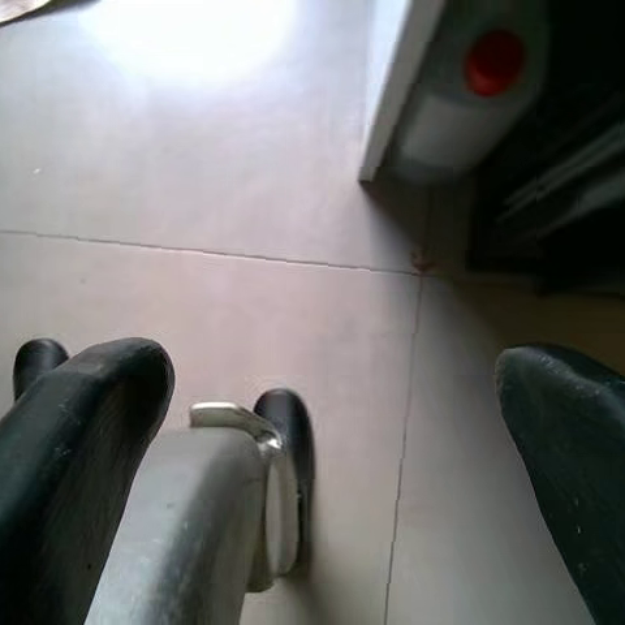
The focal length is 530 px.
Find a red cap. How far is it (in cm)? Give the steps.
Position in the image: (474, 78)
Edges: (494, 30), (494, 95)
Size in pixels = 95 - 30 = 65 px
True size ≈ 4.4 cm
Distance = focal length × true size / size in pixels = 530 × 4.4 / 65 = 35.9 cm
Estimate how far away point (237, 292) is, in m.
0.640
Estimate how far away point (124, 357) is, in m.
0.088
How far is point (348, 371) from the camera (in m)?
0.622
